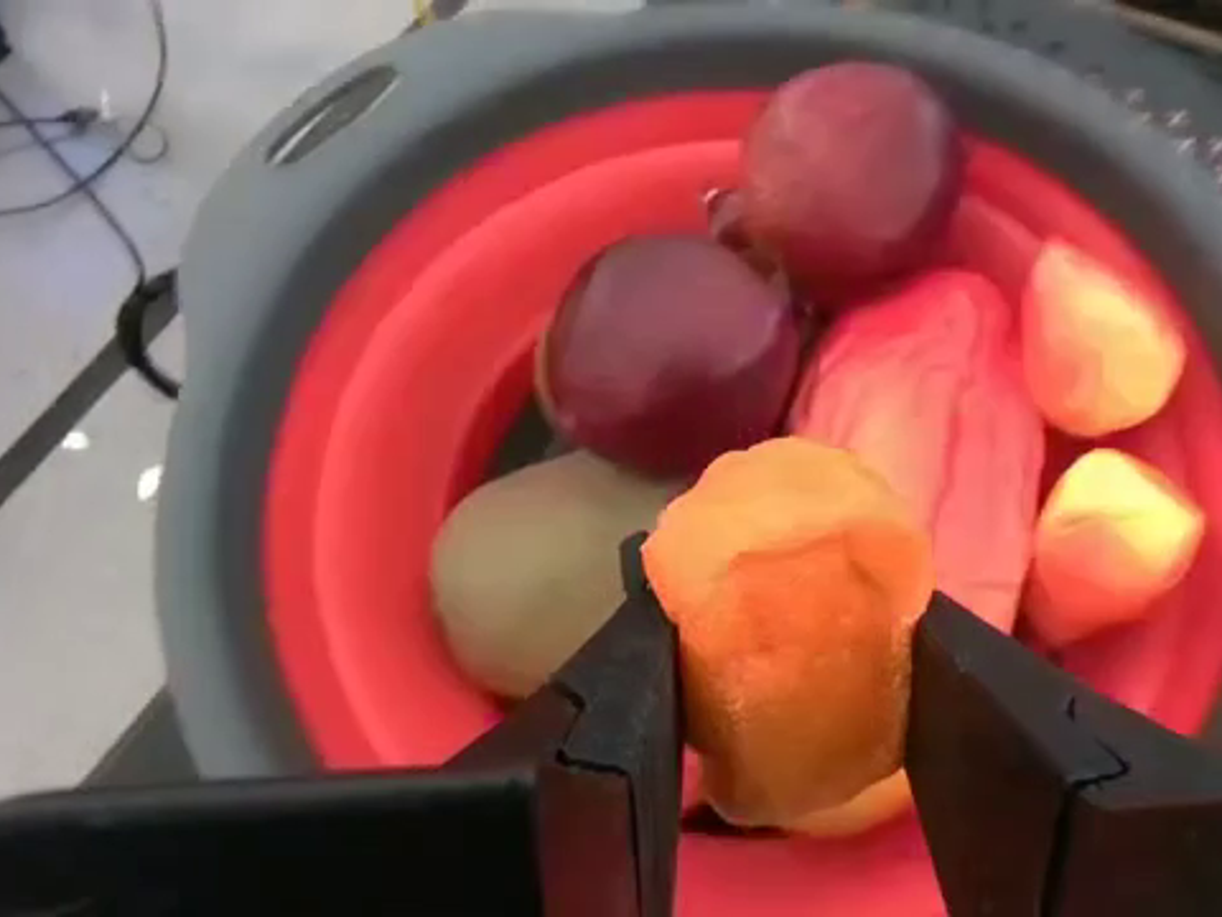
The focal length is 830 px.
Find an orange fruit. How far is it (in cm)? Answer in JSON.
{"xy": [782, 625], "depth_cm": 8.8}
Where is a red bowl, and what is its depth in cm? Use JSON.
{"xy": [403, 383], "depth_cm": 17.5}
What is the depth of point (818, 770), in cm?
9.1
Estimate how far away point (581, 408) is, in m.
0.146
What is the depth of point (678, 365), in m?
0.139
